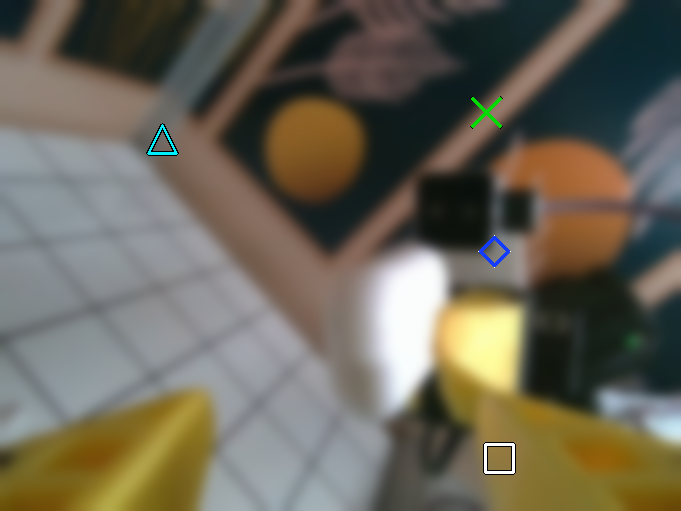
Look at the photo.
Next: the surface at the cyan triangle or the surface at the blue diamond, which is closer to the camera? the surface at the blue diamond
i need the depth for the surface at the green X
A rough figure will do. about 65cm
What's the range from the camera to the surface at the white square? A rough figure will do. about 8cm
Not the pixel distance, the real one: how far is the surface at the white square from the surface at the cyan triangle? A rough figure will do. about 85cm
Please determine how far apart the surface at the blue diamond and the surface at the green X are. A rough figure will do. about 50cm
